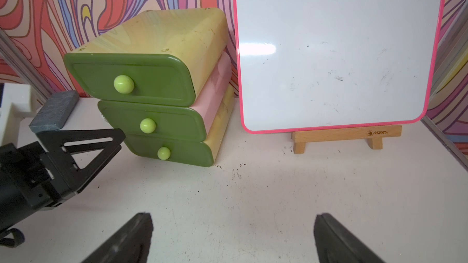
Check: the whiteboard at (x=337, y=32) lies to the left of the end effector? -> No
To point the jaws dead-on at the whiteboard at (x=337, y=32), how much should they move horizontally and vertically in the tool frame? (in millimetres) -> 176 millimetres to the right; 86 millimetres up
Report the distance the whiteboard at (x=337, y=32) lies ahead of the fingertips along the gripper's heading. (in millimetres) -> 281 millimetres
